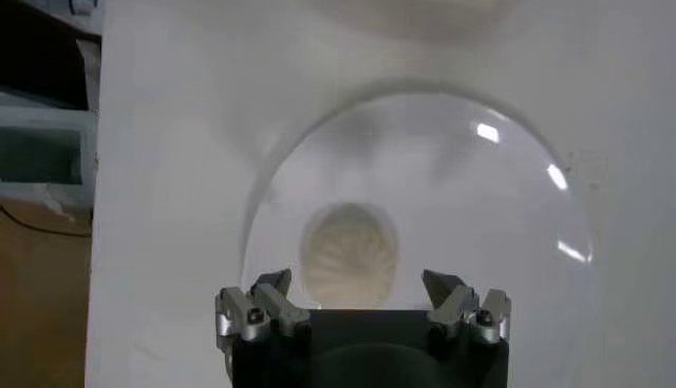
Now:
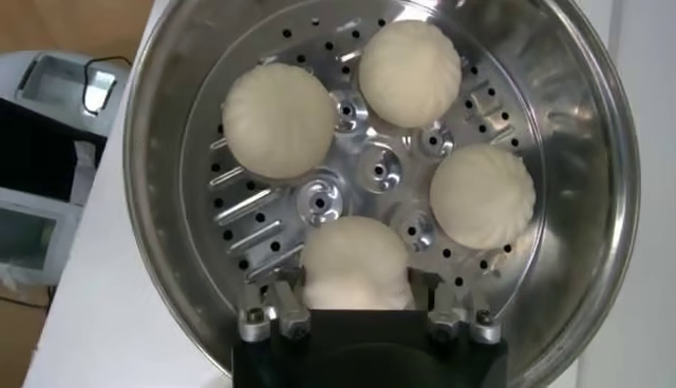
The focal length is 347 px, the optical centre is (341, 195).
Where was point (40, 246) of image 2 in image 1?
[71, 161]
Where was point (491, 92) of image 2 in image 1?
out of view
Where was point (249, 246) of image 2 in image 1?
out of view
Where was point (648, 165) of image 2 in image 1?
out of view
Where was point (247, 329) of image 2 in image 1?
on the gripper
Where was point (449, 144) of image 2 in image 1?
out of view
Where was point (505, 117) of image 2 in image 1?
out of view
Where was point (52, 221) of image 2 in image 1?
[75, 133]
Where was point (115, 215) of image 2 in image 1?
out of view
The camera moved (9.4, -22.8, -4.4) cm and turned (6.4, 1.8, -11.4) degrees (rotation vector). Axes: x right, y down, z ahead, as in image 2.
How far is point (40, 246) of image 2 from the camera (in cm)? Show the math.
In image 1: (71, 161)
Lens distortion: small
Corrected for the turn = (71, 161) rotated by (-6.4, -1.8, 11.4) degrees = (65, 145)
Shift in y = 145 − 246 = -101 px
Pixels from centre = 145 − 195 = -50 px
Depth = (focal length × move down − pixels from centre × move ahead) ÷ shift = (347 × (-22.8) − (-50) × (-4.4)) ÷ (-101) = (-7911.6 − 220) ÷ (-101) = -8131.6 ÷ (-101) = 80.5 cm
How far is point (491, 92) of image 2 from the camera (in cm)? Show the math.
In image 1: out of view, so can't triangulate
Depth by eye ≈ 28.1 cm
